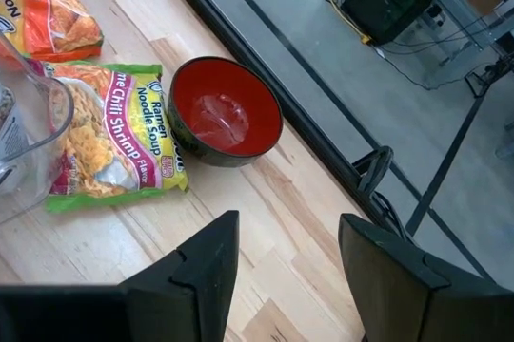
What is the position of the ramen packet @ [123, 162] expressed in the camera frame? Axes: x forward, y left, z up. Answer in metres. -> [0.255, 0.114, 0.008]
